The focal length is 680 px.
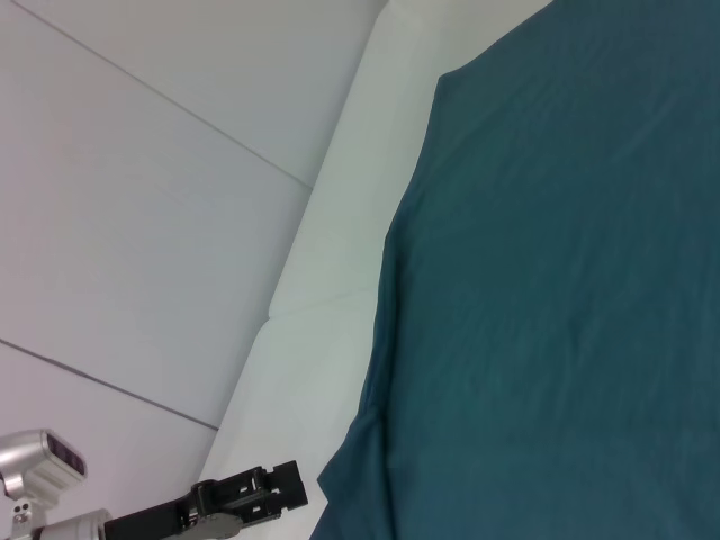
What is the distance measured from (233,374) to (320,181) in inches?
12.02

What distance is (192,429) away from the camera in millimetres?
890

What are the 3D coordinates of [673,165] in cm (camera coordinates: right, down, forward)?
(19.4, -6.8, 43.6)

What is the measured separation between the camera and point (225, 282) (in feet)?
3.066

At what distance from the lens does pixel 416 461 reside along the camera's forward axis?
0.503 meters

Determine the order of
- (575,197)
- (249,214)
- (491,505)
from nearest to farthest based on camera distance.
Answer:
(491,505) < (575,197) < (249,214)

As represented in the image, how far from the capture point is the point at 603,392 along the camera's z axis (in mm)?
397

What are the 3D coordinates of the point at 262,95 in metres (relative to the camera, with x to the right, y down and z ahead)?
(-0.151, -0.258, 0.993)

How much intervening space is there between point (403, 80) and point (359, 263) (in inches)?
11.71

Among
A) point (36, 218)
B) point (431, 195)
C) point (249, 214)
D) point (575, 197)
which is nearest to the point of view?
point (575, 197)

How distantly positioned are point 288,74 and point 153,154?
0.249 meters

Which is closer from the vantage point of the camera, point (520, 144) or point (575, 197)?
point (575, 197)

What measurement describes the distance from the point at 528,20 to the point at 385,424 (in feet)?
1.408

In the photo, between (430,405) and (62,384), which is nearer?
(430,405)

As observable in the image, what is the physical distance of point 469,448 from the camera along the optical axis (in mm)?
467

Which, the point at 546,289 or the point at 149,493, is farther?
the point at 149,493

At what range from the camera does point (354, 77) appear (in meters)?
1.089

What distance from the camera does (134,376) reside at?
2.813 ft

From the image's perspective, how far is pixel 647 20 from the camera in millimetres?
531

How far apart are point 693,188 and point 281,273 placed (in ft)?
2.062

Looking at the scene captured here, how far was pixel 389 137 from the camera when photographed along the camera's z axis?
85.8cm

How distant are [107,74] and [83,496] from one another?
51.7 centimetres

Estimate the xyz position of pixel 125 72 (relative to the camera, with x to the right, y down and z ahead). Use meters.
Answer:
(-0.309, -0.256, 0.880)
